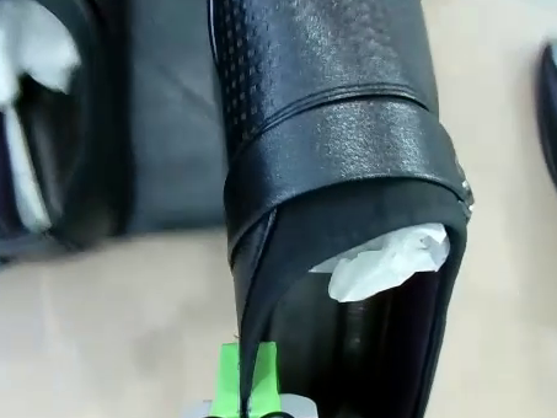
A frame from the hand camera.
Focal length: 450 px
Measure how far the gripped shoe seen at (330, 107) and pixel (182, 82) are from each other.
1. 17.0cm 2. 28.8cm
1
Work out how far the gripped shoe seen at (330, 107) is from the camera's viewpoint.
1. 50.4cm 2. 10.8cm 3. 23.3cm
2
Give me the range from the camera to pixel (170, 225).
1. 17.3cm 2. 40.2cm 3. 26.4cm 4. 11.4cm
3
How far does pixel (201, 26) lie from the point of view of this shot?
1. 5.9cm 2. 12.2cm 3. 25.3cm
3
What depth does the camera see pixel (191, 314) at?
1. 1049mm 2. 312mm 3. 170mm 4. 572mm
2
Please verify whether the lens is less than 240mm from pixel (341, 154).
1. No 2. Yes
2
